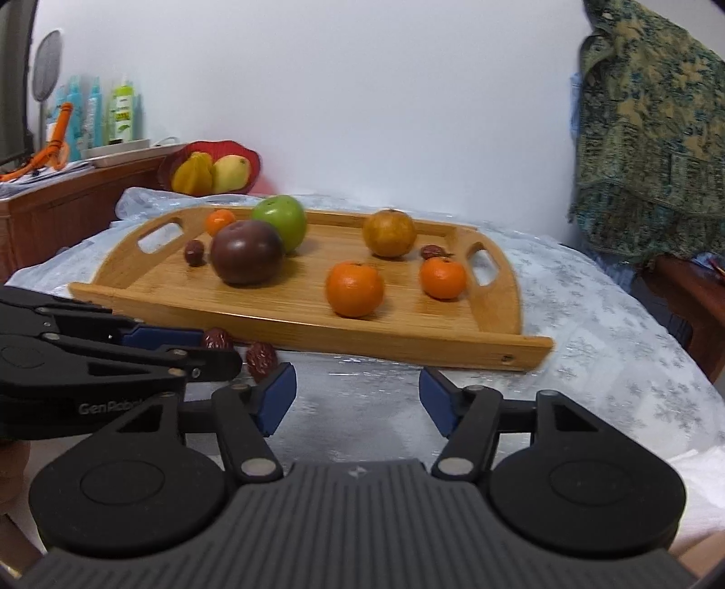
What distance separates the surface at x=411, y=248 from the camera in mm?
340
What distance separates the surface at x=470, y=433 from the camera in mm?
69
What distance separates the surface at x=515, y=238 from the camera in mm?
524
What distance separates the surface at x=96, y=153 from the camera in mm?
480
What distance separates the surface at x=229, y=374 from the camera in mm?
178
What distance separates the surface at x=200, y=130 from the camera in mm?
728
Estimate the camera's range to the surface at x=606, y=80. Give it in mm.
490
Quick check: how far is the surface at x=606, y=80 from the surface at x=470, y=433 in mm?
843
